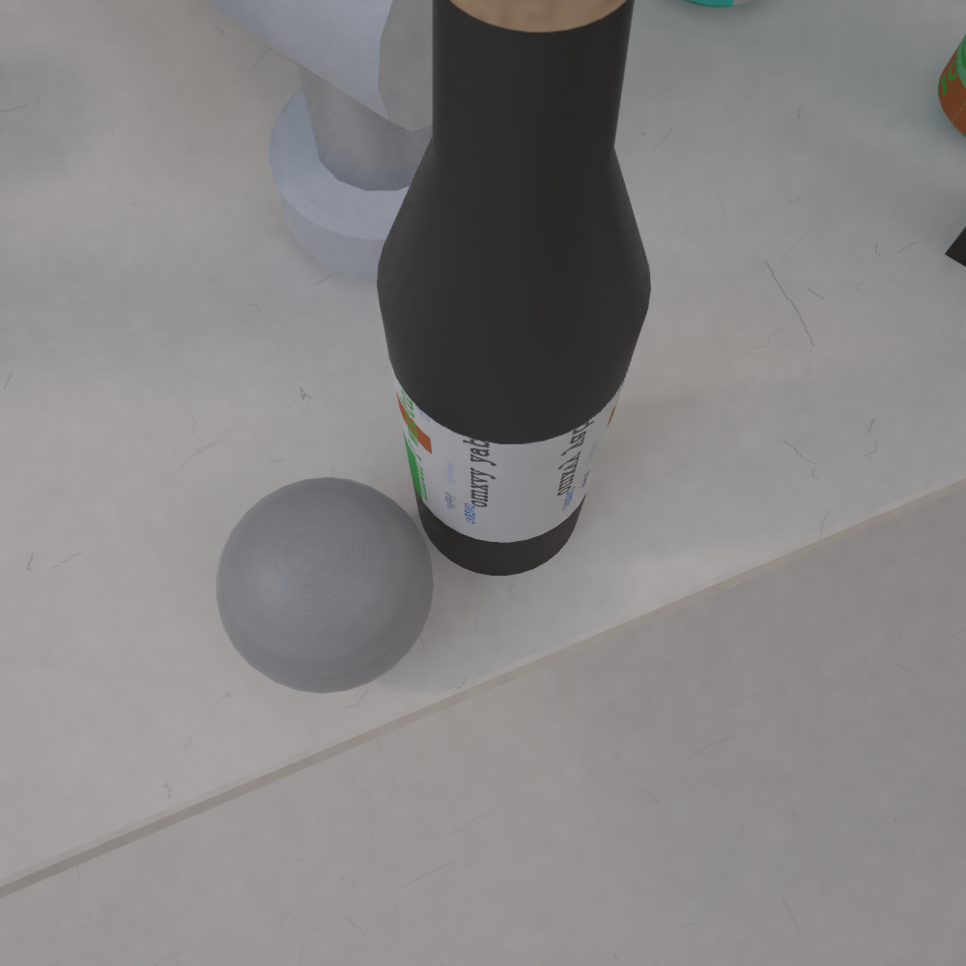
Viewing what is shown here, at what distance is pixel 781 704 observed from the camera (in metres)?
1.04

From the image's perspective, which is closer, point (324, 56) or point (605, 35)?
point (605, 35)

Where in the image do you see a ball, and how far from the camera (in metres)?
[325,584], 0.238 metres

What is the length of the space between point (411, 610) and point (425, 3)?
0.17m

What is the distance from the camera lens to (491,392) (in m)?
0.18

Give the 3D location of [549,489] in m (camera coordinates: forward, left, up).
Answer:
(0.233, -0.018, -0.002)

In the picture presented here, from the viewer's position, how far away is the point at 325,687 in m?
0.25

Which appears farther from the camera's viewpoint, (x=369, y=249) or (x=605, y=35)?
(x=369, y=249)

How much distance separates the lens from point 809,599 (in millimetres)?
1088

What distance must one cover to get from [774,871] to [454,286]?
99.8 centimetres

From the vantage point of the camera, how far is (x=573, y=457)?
0.718 feet

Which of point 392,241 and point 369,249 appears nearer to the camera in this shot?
point 392,241

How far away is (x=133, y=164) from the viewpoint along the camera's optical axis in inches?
14.65

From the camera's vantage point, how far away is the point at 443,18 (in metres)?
0.12

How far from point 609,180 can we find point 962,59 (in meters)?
0.30

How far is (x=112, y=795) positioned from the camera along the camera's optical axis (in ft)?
0.92

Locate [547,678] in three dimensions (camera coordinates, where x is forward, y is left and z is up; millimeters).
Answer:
(1050, -78, -238)

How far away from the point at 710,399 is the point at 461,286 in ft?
0.64
